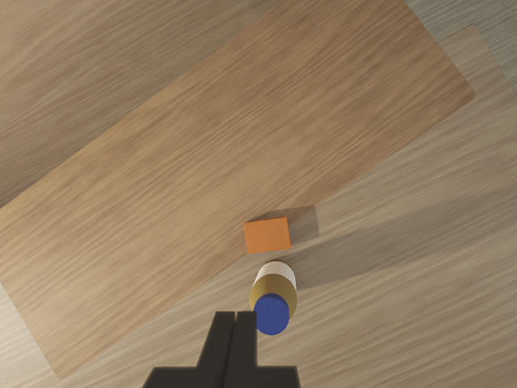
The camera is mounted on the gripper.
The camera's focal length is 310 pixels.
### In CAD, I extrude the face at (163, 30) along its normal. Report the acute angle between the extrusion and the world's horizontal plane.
0 deg

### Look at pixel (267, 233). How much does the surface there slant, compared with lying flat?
0 deg

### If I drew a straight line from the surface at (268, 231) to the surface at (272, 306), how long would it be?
12 centimeters

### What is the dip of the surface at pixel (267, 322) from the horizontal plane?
0 deg

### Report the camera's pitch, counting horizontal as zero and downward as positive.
84 deg

